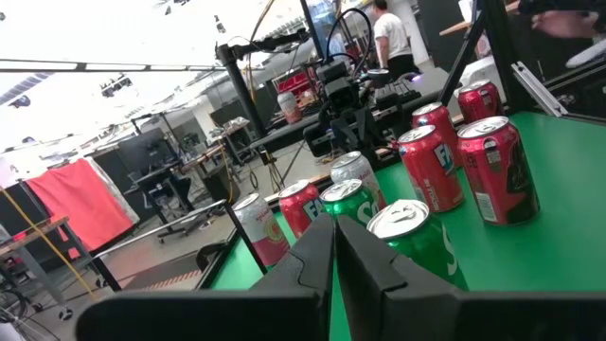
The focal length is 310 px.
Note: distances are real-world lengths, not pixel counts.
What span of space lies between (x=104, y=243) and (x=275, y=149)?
486.8 cm

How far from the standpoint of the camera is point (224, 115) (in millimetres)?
5341

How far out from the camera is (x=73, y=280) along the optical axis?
377.0 cm

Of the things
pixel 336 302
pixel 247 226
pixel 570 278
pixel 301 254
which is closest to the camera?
pixel 301 254

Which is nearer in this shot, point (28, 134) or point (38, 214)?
point (38, 214)

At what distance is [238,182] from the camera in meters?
5.052

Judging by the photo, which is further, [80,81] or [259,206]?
[80,81]

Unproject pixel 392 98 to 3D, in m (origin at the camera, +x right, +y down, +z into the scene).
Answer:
(0.276, -0.240, 0.976)

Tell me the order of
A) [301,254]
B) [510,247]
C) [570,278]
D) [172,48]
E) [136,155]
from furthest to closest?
[172,48] > [136,155] > [510,247] > [570,278] > [301,254]

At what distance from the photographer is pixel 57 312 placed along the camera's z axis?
10.622ft

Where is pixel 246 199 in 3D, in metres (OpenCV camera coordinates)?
(-0.103, 0.045, 0.538)

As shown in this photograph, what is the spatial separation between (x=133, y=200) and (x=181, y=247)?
2302 mm

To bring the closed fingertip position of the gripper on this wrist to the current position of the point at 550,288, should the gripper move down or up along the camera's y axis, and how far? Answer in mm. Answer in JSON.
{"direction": "down", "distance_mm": 83}

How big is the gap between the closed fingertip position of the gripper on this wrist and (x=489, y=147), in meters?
0.297

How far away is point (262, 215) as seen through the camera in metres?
0.520

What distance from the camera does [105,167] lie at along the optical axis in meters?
5.075

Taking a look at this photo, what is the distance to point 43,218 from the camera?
414.0cm

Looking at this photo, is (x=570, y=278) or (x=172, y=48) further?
(x=172, y=48)

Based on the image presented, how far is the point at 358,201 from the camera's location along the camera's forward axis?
1.142 feet

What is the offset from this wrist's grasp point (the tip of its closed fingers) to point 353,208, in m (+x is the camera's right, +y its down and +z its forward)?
(0.044, 0.021, 0.236)

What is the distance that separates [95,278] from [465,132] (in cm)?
463.5

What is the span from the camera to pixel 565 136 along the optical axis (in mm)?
493

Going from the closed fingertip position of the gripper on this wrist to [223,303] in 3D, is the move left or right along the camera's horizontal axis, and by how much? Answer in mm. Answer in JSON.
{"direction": "left", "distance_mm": 19}

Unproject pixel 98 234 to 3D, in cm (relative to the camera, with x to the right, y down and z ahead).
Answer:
(-323.8, 95.1, 474.6)

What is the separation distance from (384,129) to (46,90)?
5528 mm

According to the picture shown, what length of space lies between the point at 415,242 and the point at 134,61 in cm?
471.2

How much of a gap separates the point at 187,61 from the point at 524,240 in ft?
16.998
